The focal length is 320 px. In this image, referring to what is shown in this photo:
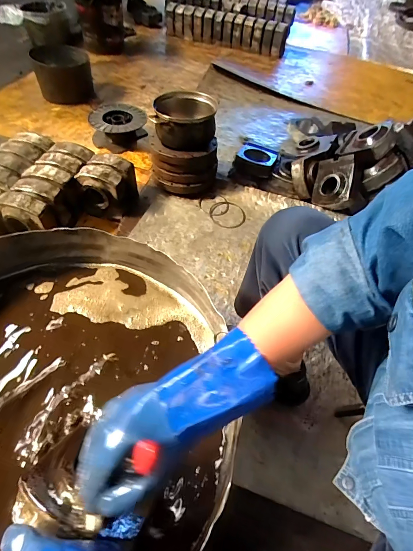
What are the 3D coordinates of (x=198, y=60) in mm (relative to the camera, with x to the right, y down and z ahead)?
(-49, -1379, 2044)

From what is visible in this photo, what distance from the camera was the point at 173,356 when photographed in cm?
57.9

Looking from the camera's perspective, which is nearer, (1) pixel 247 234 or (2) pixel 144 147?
(1) pixel 247 234

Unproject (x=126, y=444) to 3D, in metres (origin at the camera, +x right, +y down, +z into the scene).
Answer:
(-0.076, 0.161, 0.303)

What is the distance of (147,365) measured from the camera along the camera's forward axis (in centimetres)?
56.3

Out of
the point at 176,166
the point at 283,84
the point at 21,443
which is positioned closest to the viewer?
the point at 21,443

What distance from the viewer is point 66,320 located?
1.966 feet

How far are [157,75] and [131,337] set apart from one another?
1.863 metres

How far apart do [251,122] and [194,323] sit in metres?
1.426

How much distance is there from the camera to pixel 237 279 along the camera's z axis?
42.02 inches

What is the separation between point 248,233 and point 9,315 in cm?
82.7

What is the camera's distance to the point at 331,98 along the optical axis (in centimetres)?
201.2

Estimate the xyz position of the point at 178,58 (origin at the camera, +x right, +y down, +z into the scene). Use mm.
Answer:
(-186, -1419, 2085)

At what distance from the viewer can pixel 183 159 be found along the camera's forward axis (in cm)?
113.6

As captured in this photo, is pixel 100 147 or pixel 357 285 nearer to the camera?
pixel 357 285

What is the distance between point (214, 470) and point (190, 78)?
203.5cm

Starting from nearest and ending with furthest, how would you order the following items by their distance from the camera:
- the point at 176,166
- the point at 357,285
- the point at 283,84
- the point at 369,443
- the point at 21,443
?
the point at 357,285
the point at 369,443
the point at 21,443
the point at 176,166
the point at 283,84

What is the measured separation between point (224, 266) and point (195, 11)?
7.290ft

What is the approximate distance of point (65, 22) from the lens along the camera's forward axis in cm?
212.8

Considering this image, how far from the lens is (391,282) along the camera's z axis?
275mm

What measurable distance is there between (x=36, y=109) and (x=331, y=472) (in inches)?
77.66

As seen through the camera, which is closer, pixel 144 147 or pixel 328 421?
pixel 328 421

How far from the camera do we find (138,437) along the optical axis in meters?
0.308
